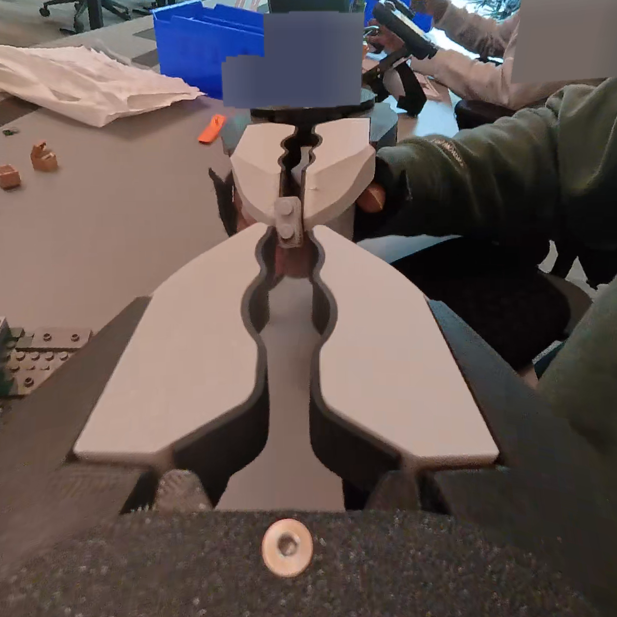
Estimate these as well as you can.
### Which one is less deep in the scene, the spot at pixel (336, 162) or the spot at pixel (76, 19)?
The spot at pixel (336, 162) is the nearer one.

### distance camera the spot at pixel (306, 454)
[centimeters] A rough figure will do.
Somewhere near 25 cm.

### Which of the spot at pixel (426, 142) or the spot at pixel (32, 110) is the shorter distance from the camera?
That would be the spot at pixel (426, 142).

